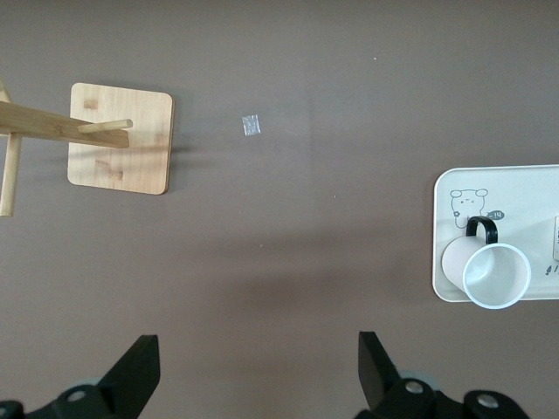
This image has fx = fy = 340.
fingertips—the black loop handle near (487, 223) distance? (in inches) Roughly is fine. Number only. 17
